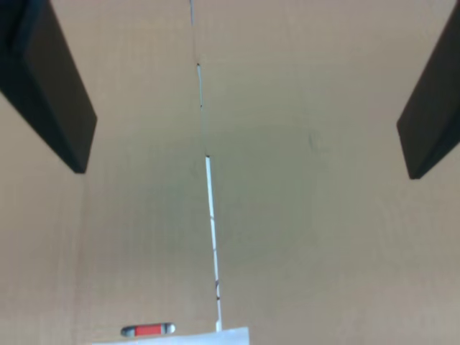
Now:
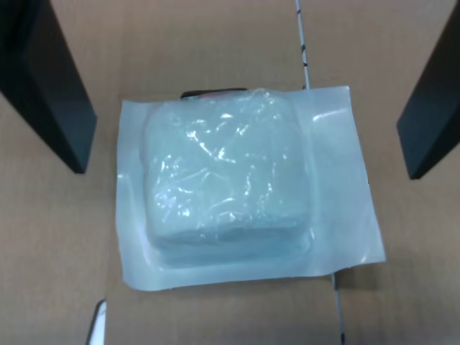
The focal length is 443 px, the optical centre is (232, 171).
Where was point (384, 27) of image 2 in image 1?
[276, 268]
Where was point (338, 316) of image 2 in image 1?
out of view
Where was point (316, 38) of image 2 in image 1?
[226, 277]
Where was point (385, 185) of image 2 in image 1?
out of view
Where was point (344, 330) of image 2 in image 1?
out of view
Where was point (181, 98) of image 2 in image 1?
[120, 334]
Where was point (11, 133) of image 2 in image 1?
out of view
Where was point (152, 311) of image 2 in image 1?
out of view
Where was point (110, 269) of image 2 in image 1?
out of view
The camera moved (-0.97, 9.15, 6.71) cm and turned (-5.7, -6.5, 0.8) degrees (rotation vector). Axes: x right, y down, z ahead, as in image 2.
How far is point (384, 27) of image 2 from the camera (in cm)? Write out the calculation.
Same point in image 1: (276, 268)
Lens distortion: small
Without the rotation = (276, 268) rotated by (5.7, 6.5, -0.8) degrees = (327, 223)
Parallax in y = 223 − 27 = 196 px
Pixels from centre = 223 − 171 = 52 px
Depth = (focal length × move down − pixels from centre × move ahead) ÷ parallax = (443 × 9.15 − 52 × 6.71) ÷ 196 = (4053.45 − 348.92) ÷ 196 = 3704.53 ÷ 196 = 18.9 cm
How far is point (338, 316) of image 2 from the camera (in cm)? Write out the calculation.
Same point in image 1: out of view, so can't triangulate
Estimated depth ≈ 14.4 cm
